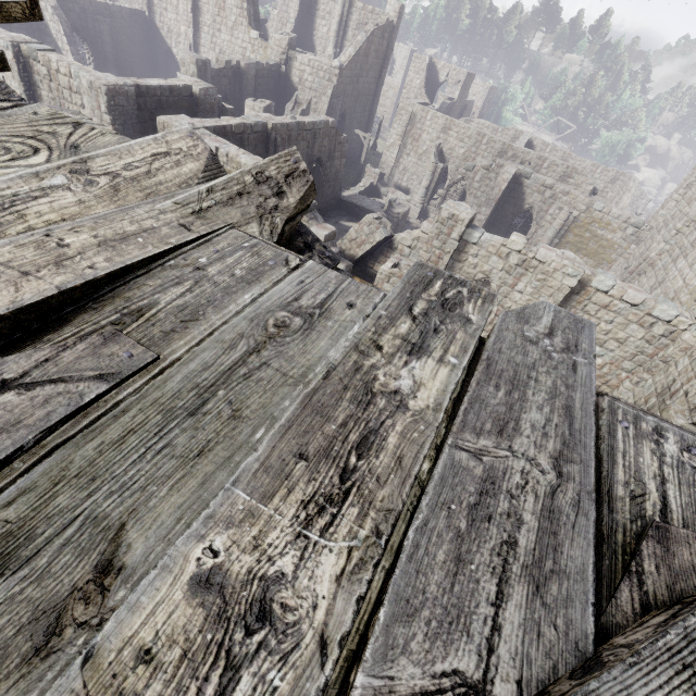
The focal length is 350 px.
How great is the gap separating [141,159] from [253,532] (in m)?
2.87

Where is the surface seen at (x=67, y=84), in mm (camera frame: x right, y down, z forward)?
(-11410, -10746, 14180)

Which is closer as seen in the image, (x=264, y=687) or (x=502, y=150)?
(x=264, y=687)

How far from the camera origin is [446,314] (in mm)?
1987

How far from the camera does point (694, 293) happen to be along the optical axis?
13992mm

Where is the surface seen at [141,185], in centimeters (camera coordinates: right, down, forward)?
(-152, -120, 257)

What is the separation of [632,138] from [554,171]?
70912 mm

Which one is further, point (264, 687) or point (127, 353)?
point (127, 353)

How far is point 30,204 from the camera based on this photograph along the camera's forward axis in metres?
2.16

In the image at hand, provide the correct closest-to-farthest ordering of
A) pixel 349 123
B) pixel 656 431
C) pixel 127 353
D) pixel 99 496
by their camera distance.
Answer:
pixel 99 496
pixel 127 353
pixel 656 431
pixel 349 123

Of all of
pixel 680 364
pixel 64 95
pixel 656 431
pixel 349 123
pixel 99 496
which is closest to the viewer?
pixel 99 496

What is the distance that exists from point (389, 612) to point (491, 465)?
24.8 inches

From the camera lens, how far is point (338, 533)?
1112 millimetres

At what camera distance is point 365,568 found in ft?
3.45

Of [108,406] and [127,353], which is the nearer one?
[108,406]

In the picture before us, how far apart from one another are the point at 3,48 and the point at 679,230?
104ft

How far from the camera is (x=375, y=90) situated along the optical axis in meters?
34.8

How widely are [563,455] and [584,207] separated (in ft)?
93.7

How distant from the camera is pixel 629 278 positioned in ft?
65.9

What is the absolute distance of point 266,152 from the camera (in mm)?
16891

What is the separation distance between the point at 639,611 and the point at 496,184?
26735mm

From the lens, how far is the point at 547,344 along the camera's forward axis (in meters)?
1.95

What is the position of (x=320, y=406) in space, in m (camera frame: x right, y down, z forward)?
(-0.12, 0.24, 1.46)
